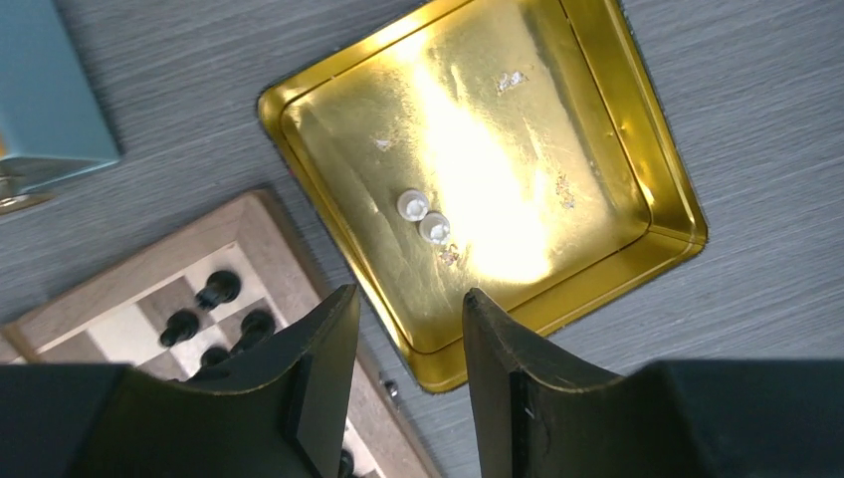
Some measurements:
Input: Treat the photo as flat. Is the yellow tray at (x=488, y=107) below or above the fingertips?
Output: Above
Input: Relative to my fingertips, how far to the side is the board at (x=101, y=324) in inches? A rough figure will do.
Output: 6 inches left
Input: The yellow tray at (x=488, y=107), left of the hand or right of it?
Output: Right
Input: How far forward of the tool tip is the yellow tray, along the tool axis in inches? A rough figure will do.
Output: Roughly 5 inches
